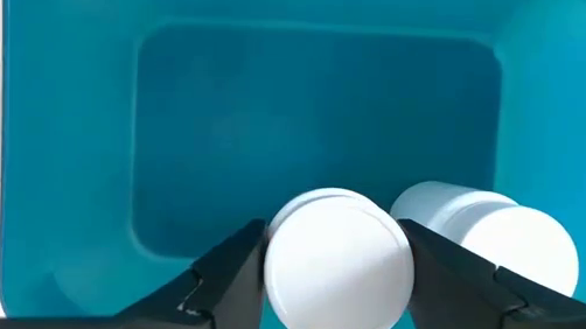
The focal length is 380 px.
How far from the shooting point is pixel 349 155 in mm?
174

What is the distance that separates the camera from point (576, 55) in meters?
0.129

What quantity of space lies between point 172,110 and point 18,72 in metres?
0.069

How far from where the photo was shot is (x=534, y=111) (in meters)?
0.155

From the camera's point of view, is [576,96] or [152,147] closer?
[576,96]

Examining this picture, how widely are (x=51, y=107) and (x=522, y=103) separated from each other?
183mm

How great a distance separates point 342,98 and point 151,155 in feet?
0.299

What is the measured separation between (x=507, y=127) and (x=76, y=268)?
0.612 feet

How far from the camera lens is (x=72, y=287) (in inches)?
5.13

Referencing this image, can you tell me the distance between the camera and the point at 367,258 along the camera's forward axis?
86 mm

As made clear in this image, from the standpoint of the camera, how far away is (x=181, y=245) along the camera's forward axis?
6.92 inches

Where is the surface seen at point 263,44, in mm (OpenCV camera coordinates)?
(-13, -54, 173)

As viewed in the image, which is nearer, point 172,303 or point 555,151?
point 172,303

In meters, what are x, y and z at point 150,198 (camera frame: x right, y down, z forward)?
(-0.065, 0.016, 0.176)

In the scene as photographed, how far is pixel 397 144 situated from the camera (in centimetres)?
17.3

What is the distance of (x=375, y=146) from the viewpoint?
173mm

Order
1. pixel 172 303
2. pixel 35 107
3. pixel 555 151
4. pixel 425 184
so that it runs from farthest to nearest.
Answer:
pixel 425 184, pixel 555 151, pixel 35 107, pixel 172 303
